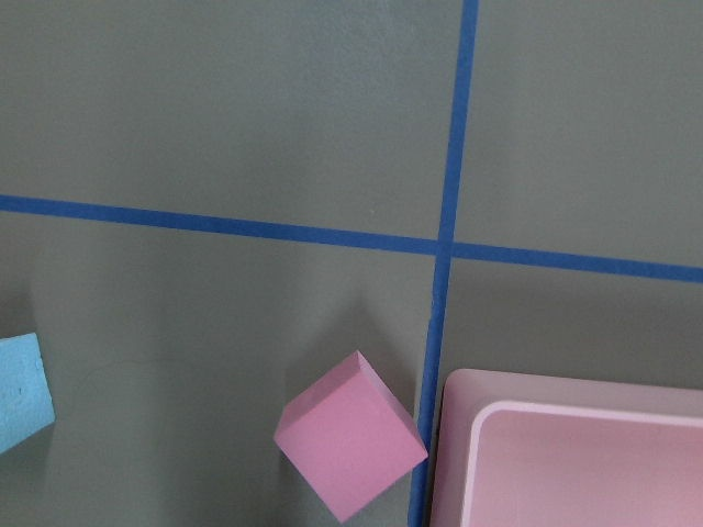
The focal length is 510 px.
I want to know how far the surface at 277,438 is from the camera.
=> Looks like 10.7 inches.
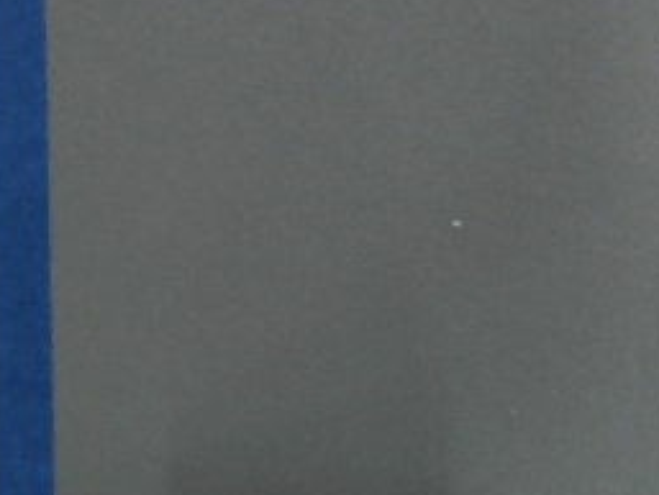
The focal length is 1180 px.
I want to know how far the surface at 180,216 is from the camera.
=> Looks like 7.3 inches.
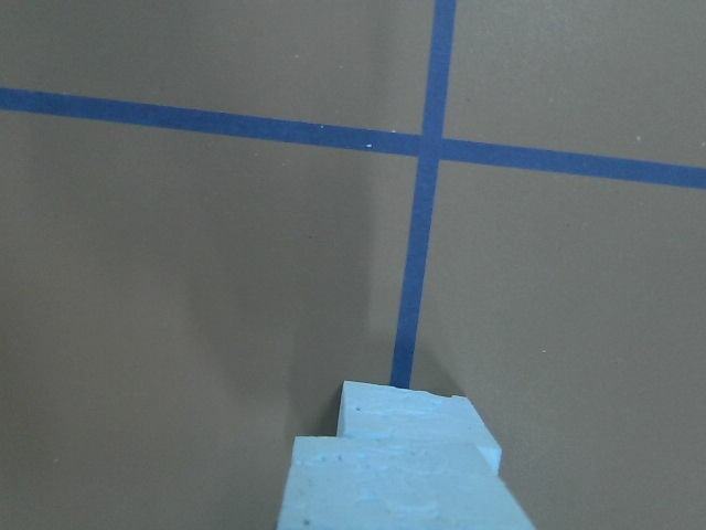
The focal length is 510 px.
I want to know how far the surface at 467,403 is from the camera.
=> Looks like 9.7 inches.
